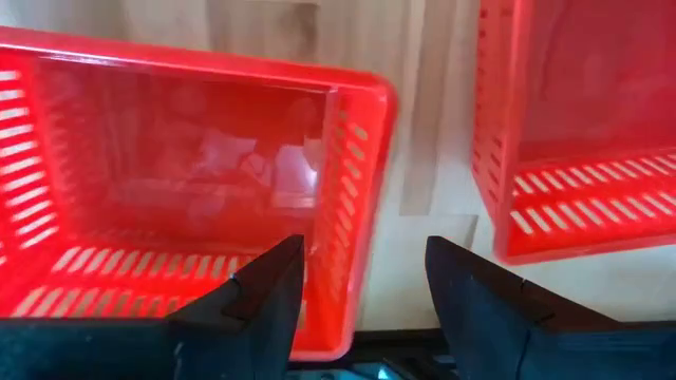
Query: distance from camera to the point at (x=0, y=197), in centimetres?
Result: around 13.6 centimetres
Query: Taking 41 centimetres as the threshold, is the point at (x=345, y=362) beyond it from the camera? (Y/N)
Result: N
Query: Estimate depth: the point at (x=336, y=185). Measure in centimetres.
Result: around 15.5 centimetres
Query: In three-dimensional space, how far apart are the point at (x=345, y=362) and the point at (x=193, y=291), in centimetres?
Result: around 10.9 centimetres
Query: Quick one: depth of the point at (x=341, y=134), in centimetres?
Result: around 14.9 centimetres
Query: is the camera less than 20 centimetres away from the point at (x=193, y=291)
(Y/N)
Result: Y
